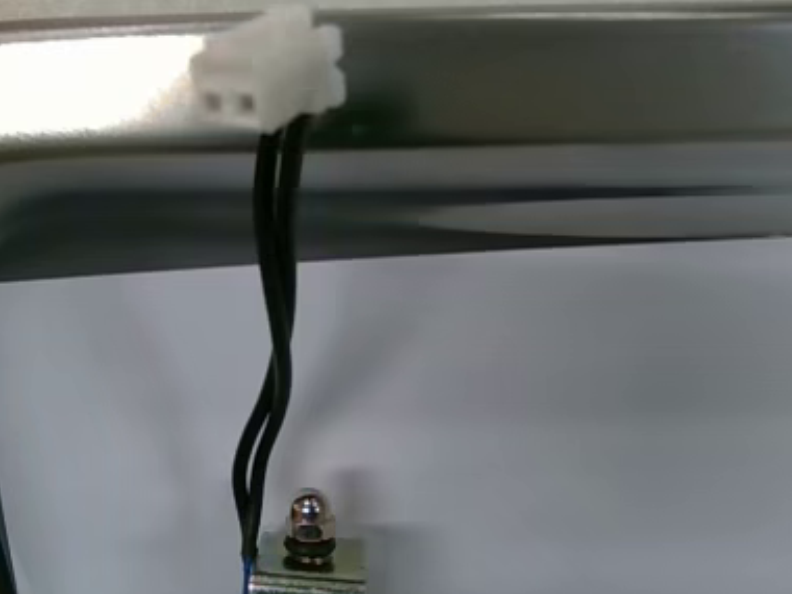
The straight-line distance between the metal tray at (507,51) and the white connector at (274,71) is 2 cm.
